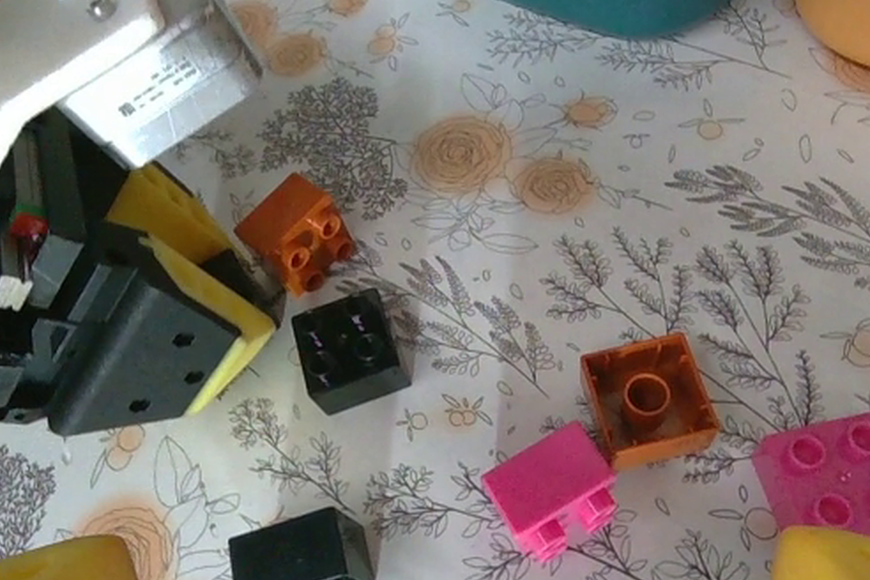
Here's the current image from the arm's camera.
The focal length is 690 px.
To bring the magenta brick @ 842,474 to the upturned brown-orange brick @ 651,400, is the motion to the right or to the left in the image?
left

Toward the pink brick @ 549,490: must the magenta brick @ 842,474 shift left or right in the frame?
left

Given the upturned brown-orange brick @ 651,400, is the pink brick @ 549,490 down or up from it in the picture?
down

Is the pink brick @ 549,490 too wide for the fingers, given they open to 70 mm? True or false?
false

